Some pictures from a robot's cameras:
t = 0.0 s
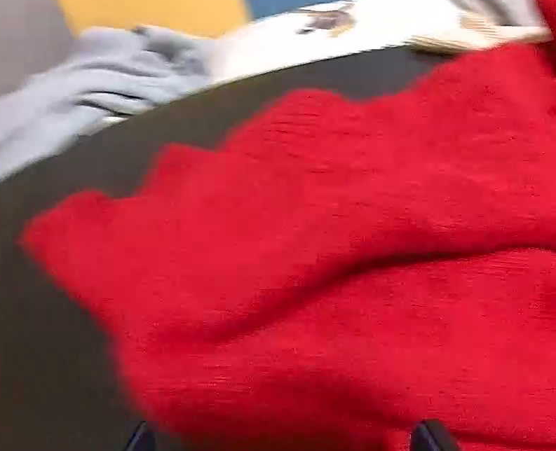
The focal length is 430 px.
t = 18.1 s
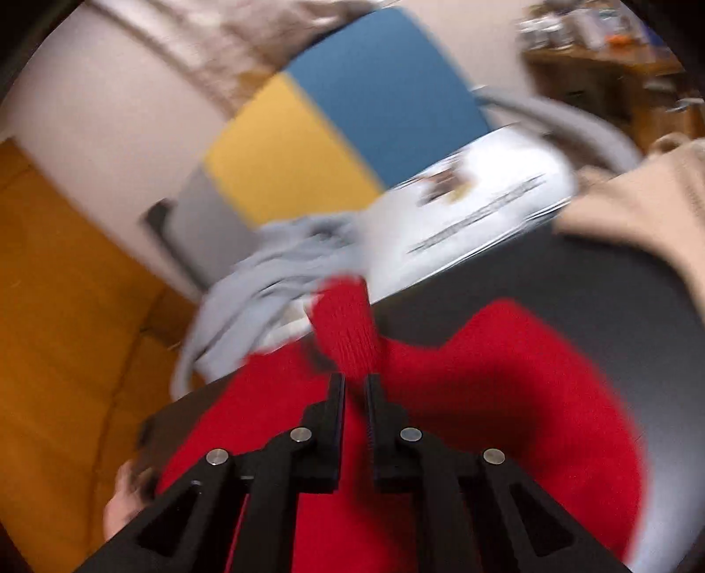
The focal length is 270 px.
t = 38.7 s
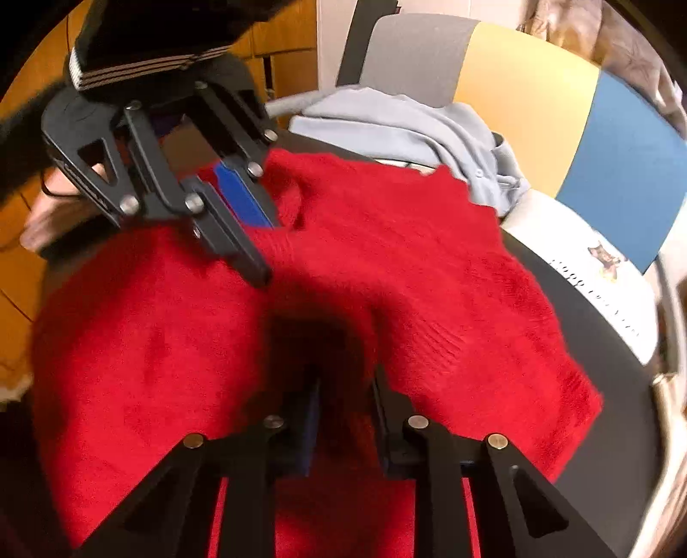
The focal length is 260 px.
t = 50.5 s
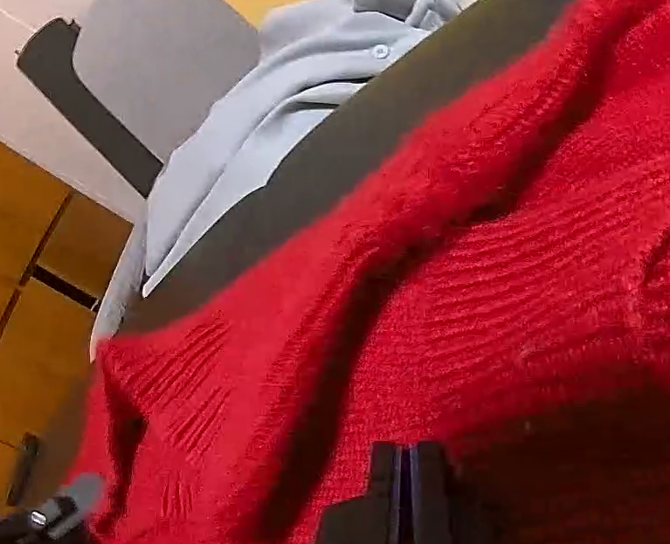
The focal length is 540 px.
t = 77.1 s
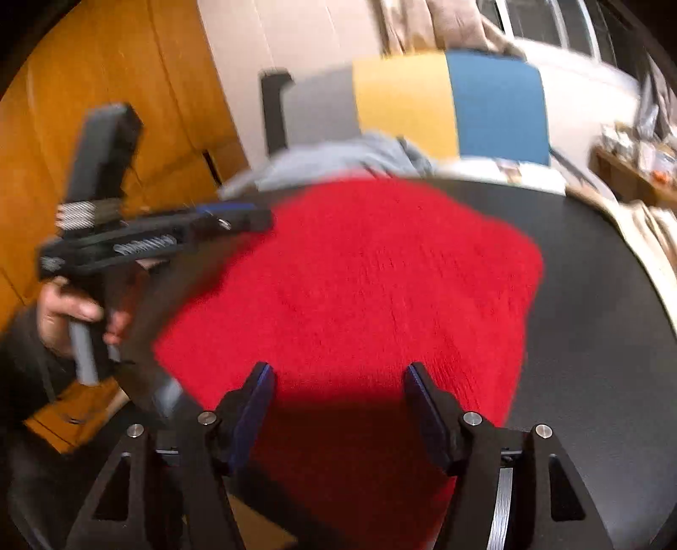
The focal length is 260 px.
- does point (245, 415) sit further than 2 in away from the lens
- Yes
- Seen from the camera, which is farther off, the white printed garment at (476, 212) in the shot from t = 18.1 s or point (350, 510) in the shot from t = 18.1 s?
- The white printed garment at (476, 212) in the shot from t = 18.1 s
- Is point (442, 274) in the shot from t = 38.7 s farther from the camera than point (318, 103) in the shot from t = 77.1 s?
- No
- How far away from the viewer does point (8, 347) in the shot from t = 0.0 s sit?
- 8.4 in
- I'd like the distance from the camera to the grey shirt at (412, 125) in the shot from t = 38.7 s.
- 19.9 in
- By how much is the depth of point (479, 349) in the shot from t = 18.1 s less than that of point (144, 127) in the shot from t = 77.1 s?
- 24.7 in
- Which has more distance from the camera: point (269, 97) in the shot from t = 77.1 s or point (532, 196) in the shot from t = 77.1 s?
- Point (269, 97) in the shot from t = 77.1 s
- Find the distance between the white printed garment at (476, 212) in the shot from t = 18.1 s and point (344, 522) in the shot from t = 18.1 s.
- 18.2 in
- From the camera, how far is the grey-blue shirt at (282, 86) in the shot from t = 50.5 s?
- 26.4 in
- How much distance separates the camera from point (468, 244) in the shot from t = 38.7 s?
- 8.8 in
